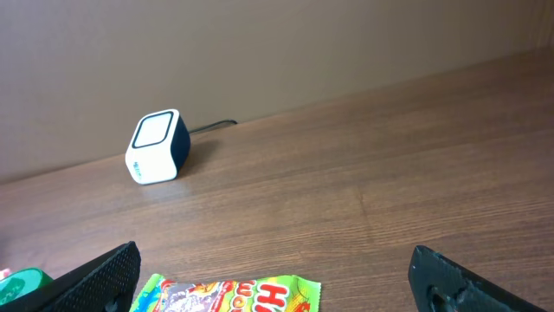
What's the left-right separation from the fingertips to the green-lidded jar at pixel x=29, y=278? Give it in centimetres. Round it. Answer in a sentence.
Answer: Seen from the wrist camera, the green-lidded jar at pixel x=29, y=278 is offset from the fingertips by 21 cm to the left.
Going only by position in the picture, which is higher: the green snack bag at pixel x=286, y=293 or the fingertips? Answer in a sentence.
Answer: The fingertips are higher in the picture.
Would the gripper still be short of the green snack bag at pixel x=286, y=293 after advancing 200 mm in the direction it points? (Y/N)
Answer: N
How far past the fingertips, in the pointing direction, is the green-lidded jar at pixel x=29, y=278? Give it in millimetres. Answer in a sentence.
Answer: The approach depth from the fingertips to the green-lidded jar at pixel x=29, y=278 is about 102 mm.
